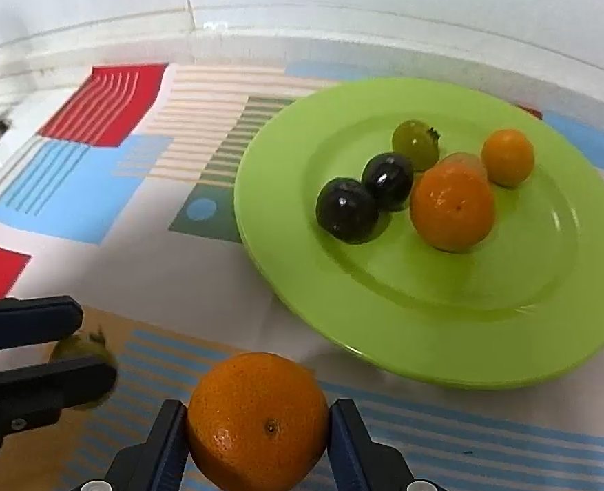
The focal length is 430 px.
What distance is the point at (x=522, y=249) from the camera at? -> I'd estimate 19.6 centimetres.
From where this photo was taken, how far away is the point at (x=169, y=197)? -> It's roughly 23.5 centimetres from the lens.
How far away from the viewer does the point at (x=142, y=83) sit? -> Approximately 31.5 centimetres.
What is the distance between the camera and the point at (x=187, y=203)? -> 23.2 centimetres.
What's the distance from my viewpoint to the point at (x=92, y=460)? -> Its depth is about 13.9 centimetres.
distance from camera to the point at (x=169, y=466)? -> It's 8.5 centimetres away.
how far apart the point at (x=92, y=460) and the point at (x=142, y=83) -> Estimated: 28.7 centimetres.
